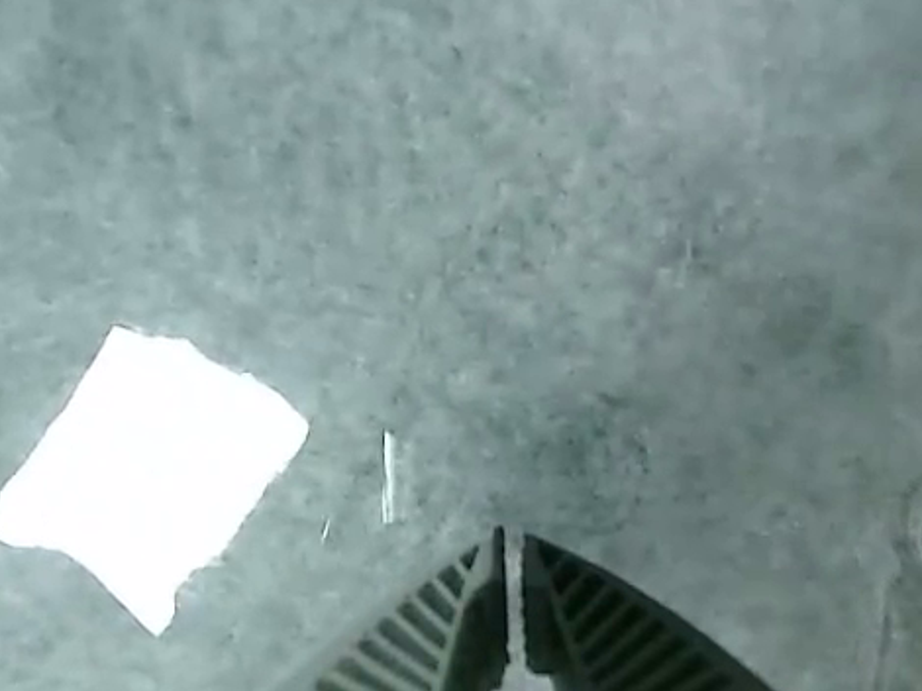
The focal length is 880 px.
Can I get the width of the small pale scrap at column 169, row 442? I need it in mm. Roughly is fine. Just the number.
31
What depth does the camera see the small pale scrap at column 169, row 442 at? I need it in mm. Roughly is fine. Just the number.
138
